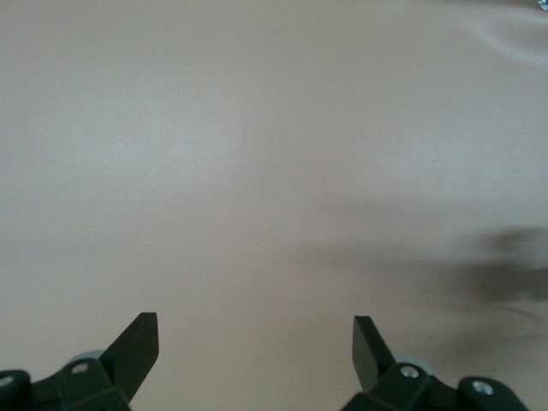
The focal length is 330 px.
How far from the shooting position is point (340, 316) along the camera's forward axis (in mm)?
603

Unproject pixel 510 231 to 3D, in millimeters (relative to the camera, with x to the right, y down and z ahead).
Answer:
(422, 40, 593)

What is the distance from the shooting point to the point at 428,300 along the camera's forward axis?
0.60 metres

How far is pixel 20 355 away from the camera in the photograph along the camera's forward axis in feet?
1.98

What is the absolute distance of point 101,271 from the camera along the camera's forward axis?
592 millimetres

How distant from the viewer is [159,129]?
1.877 ft

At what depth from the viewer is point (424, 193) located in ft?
1.92

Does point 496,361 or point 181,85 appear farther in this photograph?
point 496,361

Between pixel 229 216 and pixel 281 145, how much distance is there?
153mm

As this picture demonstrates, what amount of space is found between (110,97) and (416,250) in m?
0.60

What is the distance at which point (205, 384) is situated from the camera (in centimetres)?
61.1

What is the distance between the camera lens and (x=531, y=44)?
1.857 feet

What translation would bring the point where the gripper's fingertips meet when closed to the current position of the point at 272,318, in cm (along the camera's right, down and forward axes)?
(0.3, 13.7, 43.8)

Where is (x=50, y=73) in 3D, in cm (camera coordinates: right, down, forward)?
(-38.7, -23.2, 56.2)

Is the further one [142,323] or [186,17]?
[186,17]

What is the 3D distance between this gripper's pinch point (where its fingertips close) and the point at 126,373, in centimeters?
6.3

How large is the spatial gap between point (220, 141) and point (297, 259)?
247 millimetres

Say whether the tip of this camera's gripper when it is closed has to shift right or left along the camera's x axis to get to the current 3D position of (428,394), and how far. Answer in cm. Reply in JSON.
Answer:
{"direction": "right", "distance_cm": 5.6}

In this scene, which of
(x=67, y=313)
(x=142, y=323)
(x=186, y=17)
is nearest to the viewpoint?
(x=142, y=323)

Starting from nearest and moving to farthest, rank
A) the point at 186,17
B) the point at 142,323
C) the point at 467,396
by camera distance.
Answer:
1. the point at 467,396
2. the point at 142,323
3. the point at 186,17

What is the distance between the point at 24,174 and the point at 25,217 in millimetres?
75

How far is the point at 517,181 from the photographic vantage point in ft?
1.92

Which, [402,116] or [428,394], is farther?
[402,116]

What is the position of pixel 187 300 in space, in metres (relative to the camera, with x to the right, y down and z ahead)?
(-0.160, 0.166, 0.598)

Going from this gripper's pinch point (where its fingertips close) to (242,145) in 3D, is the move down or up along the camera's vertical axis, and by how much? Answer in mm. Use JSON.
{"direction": "up", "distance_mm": 172}

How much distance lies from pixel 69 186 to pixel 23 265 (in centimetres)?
16.7

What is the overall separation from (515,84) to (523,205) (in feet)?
0.70
